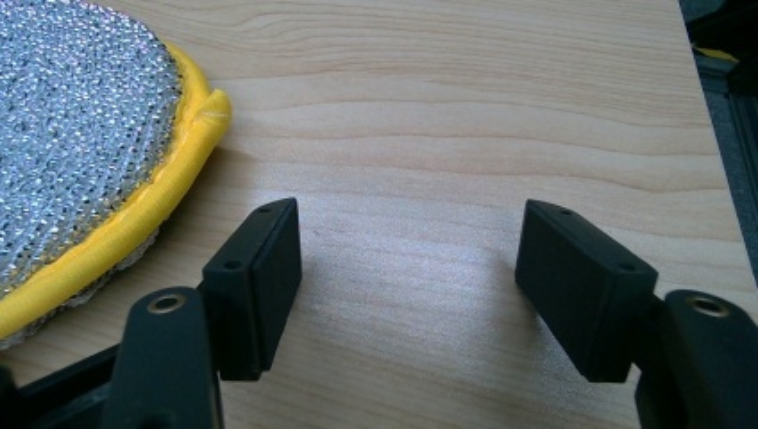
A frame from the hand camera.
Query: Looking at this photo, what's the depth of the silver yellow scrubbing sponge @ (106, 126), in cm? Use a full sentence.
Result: The camera is separated from the silver yellow scrubbing sponge @ (106, 126) by 9.9 centimetres.
